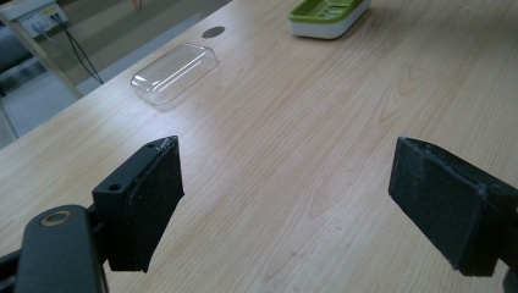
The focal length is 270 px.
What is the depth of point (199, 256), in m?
0.219
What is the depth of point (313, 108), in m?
0.305
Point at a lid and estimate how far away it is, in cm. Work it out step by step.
Location: (174, 73)
Edge pixels: (143, 98), (204, 46)
Size in the image = √((204 - 143)² + (98 - 46)²) = 80 px
Actual size ≈ 13.0 cm
Distance from the camera = focal length · actual size / size in the image = 270 · 13.0 / 80 = 43.9 cm
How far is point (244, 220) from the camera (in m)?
0.231
